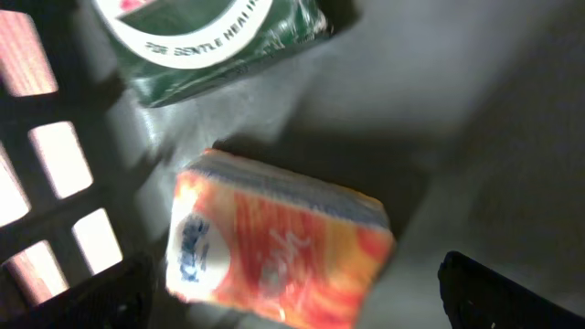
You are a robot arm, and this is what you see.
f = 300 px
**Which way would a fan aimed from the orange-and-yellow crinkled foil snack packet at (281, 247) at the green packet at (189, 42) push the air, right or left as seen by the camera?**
left

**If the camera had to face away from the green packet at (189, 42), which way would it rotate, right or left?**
right

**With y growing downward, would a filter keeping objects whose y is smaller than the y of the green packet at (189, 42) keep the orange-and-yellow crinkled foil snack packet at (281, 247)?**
no

